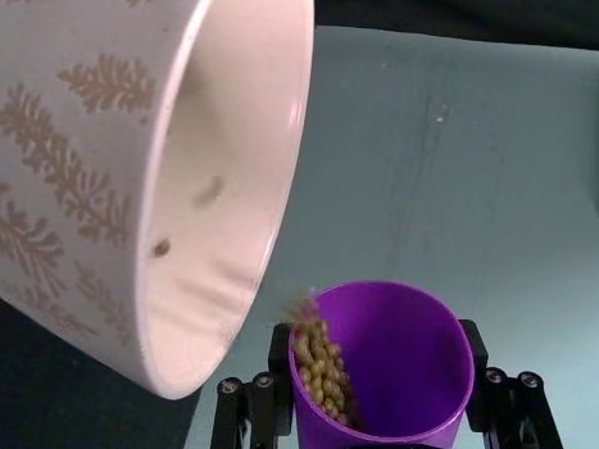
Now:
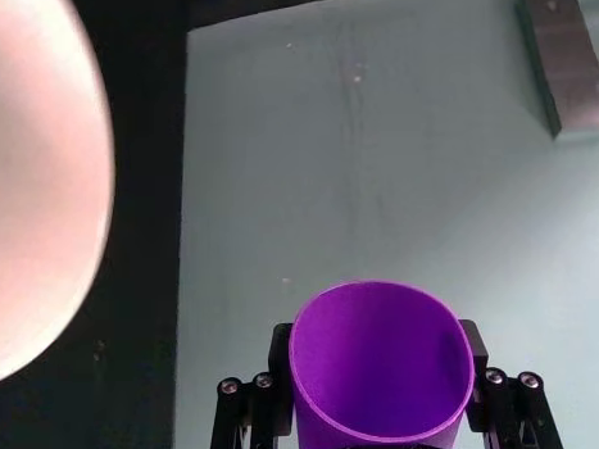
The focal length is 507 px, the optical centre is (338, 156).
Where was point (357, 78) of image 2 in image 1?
[439, 119]
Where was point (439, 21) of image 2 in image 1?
[535, 89]
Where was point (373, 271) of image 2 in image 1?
hidden
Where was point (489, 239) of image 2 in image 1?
[520, 315]
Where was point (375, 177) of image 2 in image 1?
[428, 219]
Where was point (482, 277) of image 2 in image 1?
[502, 350]
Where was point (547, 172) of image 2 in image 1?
[596, 270]
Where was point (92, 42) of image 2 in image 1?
hidden
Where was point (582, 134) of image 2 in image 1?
out of view
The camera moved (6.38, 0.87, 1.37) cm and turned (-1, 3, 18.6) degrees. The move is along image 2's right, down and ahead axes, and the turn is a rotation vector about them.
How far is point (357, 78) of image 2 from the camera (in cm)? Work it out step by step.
Same point in image 1: (439, 119)
Lens distortion: small
Without the rotation = (439, 119) rotated by (1, -3, -18.6) degrees = (394, 85)
Parallax in x = 394 - 357 = 37 px
Pixels from centre = 394 - 338 = 56 px
Depth = (focal length · move right - pixels from centre · move ahead) / parallax = (507 · 6.38 - 56 · 1.37) / 37 = (3234.66 - 76.72) / 37 = 3157.94 / 37 = 85.3 cm
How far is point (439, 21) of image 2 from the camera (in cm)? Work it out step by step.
Same point in image 1: (535, 89)
Lens distortion: small
Without the rotation = (535, 89) rotated by (1, -3, -18.6) degrees = (474, 27)
Parallax in x = 474 - 439 = 35 px
Pixels from centre = 474 - 338 = 136 px
Depth = (focal length · move right - pixels from centre · move ahead) / parallax = (507 · 6.38 - 136 · 1.37) / 35 = (3234.66 - 186.32) / 35 = 3048.34 / 35 = 87.1 cm
